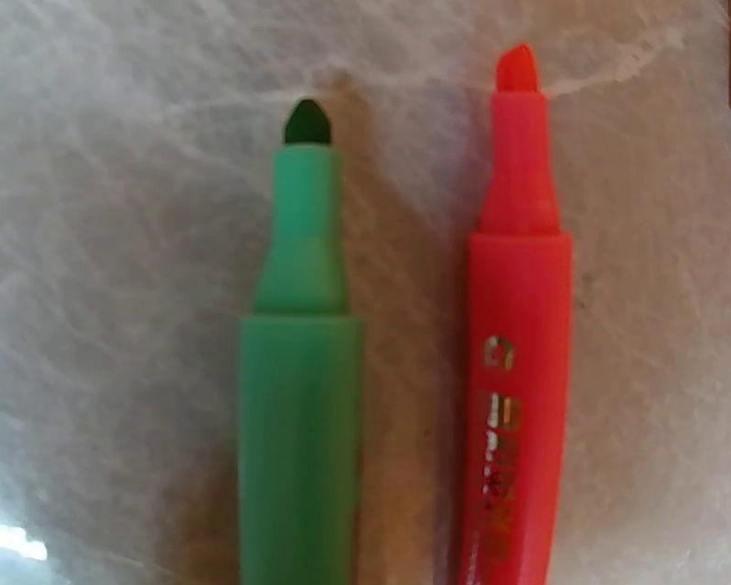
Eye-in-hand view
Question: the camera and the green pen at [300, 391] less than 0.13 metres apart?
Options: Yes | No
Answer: Yes

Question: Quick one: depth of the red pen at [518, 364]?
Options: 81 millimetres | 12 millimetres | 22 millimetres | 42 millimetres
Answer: 81 millimetres

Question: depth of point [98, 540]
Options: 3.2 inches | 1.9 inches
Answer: 3.2 inches

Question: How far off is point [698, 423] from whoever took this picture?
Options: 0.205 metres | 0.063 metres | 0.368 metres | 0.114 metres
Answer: 0.114 metres

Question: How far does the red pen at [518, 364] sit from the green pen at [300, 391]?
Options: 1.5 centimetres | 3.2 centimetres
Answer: 3.2 centimetres

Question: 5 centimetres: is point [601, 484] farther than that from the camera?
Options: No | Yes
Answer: Yes

